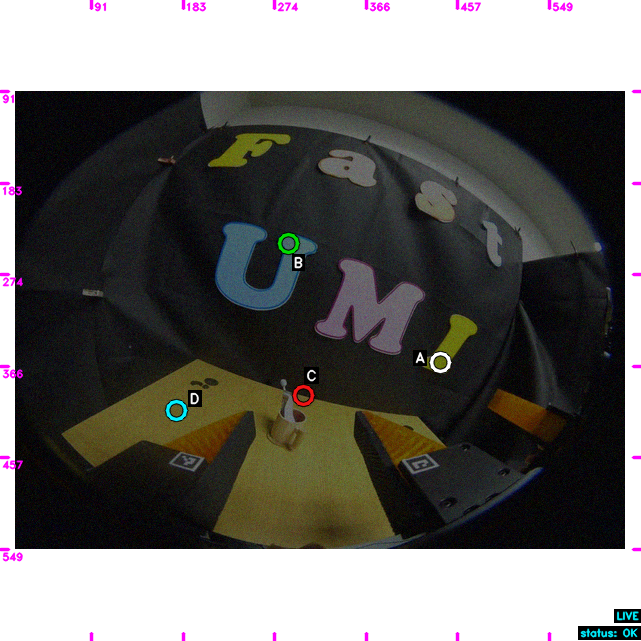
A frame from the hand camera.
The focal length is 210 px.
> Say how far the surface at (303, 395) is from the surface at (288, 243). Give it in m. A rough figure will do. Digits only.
0.68
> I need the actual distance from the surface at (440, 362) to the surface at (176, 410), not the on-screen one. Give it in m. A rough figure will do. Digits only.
1.01
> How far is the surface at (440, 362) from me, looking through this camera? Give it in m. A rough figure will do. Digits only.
0.78
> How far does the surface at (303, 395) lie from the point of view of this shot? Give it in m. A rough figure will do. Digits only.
0.81
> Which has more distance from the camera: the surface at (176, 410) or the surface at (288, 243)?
surface at (288, 243)
